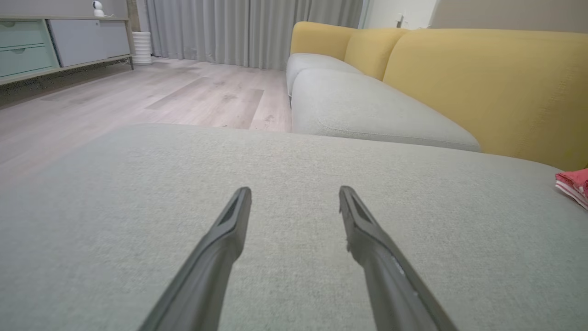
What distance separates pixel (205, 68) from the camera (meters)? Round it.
2.9 m
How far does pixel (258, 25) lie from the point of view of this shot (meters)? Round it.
3.1 m
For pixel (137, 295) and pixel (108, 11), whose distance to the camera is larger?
Pixel (108, 11)
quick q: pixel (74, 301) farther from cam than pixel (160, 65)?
No
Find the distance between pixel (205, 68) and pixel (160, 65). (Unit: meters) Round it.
0.6 m
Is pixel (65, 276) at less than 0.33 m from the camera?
Yes
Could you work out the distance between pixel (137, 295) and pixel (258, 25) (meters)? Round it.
3.7 m
